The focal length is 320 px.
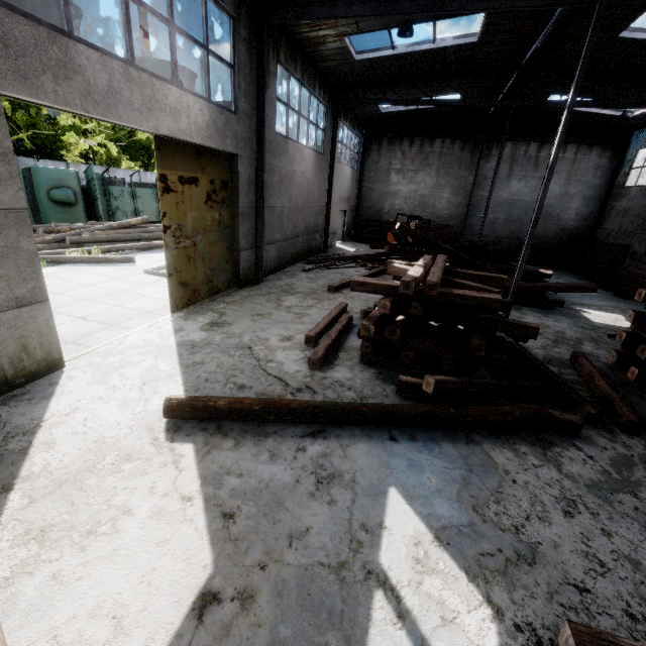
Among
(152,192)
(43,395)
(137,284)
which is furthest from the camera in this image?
(152,192)

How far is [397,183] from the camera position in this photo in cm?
2362

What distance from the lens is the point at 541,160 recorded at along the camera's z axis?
2073cm

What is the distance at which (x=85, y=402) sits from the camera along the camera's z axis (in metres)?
4.63

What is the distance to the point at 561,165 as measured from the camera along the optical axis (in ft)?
67.3

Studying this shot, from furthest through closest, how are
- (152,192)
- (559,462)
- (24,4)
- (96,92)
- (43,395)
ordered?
(24,4) → (152,192) → (96,92) → (43,395) → (559,462)

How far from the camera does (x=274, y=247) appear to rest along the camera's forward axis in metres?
12.3

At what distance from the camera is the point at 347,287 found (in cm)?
1170

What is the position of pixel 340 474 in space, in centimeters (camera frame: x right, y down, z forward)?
(21, 178, 379)

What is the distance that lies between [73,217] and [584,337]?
2252 cm

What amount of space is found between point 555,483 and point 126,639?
4.53 meters

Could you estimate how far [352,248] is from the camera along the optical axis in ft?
67.4

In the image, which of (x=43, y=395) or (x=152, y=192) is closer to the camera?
(x=43, y=395)

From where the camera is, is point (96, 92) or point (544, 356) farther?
point (544, 356)

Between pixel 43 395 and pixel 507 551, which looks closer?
pixel 507 551

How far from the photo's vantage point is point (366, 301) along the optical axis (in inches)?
405

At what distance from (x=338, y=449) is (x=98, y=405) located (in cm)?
345

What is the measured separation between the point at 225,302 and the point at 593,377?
8561 mm

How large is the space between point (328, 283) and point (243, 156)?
4.94 metres

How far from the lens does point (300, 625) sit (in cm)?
244

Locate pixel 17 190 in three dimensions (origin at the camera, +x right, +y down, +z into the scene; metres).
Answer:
(-4.11, -1.79, 4.35)

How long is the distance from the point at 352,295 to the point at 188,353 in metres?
6.02

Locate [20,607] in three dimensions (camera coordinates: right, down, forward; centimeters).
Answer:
(-225, 212, 241)
